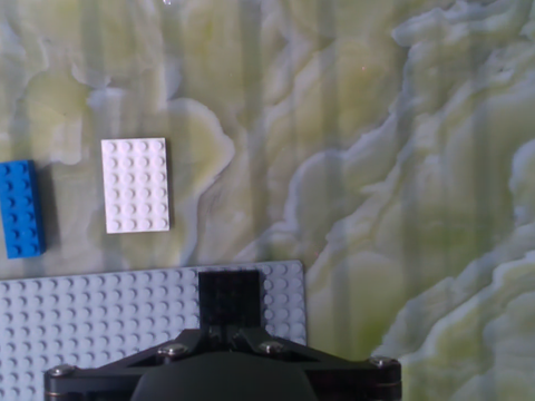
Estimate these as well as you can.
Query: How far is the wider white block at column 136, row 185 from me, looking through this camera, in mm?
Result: 258mm
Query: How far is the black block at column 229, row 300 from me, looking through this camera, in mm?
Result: 264mm
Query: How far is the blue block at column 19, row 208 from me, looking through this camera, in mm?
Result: 248mm
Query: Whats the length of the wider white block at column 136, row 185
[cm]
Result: 4.8cm
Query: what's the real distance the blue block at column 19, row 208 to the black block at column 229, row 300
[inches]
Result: 4.5in
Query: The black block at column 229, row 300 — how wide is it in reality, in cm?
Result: 3.2cm
